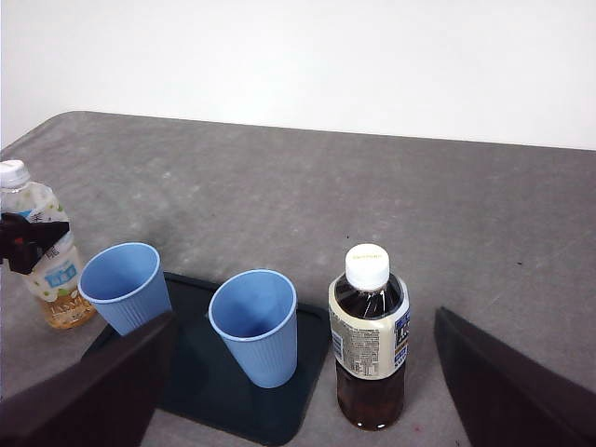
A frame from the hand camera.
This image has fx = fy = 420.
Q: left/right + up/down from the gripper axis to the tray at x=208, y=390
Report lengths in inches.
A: Aligning the claw with the tray at x=208, y=390 in the gripper's own frame takes 4.1 inches left and 10.1 inches down.
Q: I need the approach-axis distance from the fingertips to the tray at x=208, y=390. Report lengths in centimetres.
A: Roughly 24.7 centimetres.
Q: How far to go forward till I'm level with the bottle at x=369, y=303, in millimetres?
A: 152 millimetres or so.
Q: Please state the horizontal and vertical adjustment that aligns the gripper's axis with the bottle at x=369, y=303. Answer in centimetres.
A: Move the gripper 4.5 centimetres right and 8.9 centimetres down.
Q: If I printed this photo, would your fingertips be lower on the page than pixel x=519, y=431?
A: No.
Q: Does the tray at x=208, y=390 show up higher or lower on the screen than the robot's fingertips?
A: In the picture, the tray at x=208, y=390 appears lower than the robot's fingertips.
